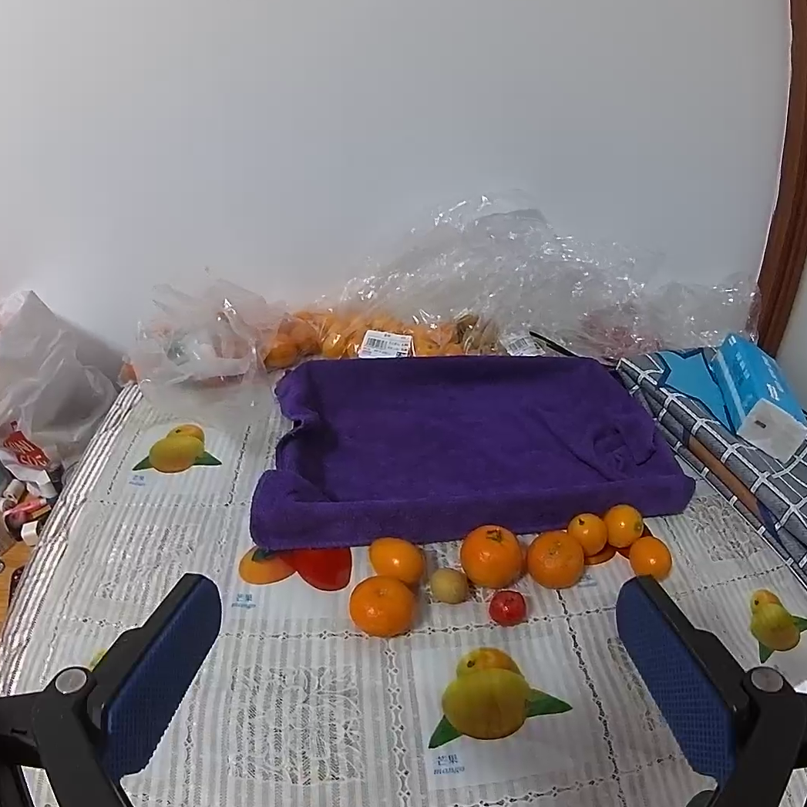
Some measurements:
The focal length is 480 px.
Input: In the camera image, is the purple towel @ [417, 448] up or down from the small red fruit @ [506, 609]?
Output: Up.
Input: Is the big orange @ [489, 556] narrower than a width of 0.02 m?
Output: No.
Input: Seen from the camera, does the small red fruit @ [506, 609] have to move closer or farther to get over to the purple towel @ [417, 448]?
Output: Farther.
